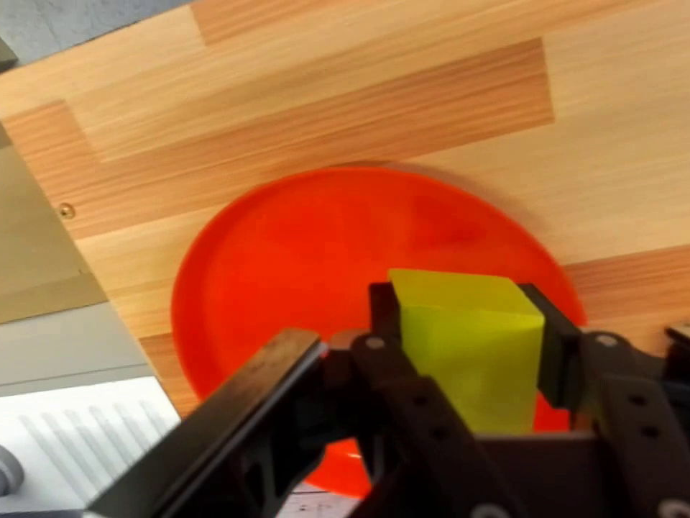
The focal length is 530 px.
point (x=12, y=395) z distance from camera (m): 0.33
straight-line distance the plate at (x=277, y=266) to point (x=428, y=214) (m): 0.08
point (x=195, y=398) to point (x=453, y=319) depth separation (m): 0.16
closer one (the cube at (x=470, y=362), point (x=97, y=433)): cube at (x=470, y=362)
